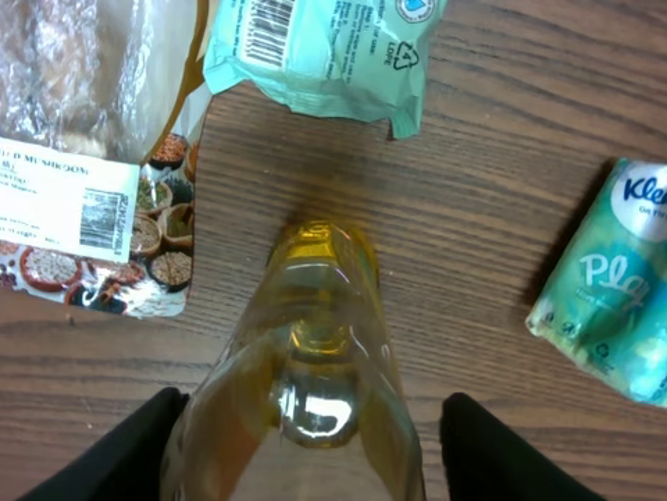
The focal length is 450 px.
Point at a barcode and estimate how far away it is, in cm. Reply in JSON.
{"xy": [266, 31], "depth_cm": 14.8}
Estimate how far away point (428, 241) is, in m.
0.19
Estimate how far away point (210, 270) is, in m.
0.19
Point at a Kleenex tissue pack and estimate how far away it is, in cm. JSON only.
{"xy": [657, 279], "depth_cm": 14.3}
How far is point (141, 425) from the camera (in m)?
0.07
